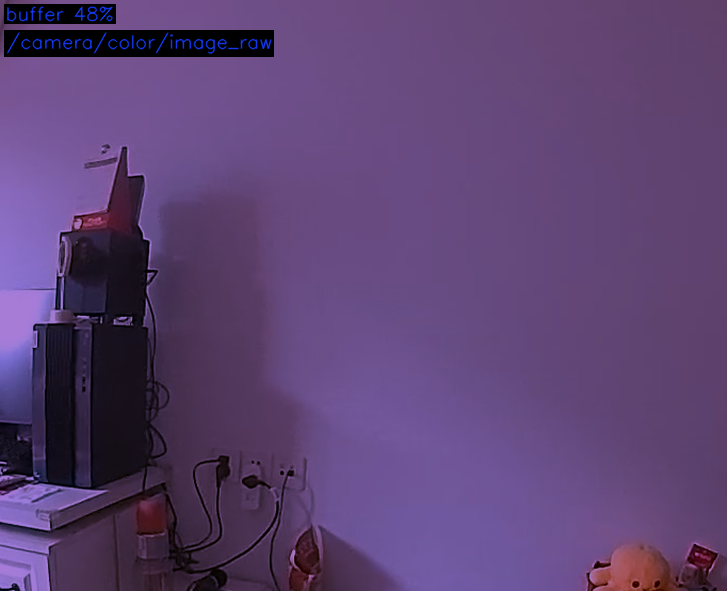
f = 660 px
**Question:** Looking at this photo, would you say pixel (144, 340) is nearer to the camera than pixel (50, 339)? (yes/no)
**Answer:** No

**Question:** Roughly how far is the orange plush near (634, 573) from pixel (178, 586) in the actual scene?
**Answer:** Approx. 3.6 ft

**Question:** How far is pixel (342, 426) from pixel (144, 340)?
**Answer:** Approx. 1.8 ft

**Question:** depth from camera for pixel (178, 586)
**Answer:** Approx. 4.8 ft

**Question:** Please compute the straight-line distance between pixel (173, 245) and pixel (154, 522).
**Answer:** Approx. 2.4 ft

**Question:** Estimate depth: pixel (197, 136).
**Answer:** Approx. 5.7 ft

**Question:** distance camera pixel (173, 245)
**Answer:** Approx. 5.6 ft

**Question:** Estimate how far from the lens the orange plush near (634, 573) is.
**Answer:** Approx. 4.1 ft

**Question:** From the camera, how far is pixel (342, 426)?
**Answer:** Approx. 5.2 ft

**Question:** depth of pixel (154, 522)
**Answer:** Approx. 4.4 ft

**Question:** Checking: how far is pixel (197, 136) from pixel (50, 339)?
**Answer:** Approx. 2.3 ft

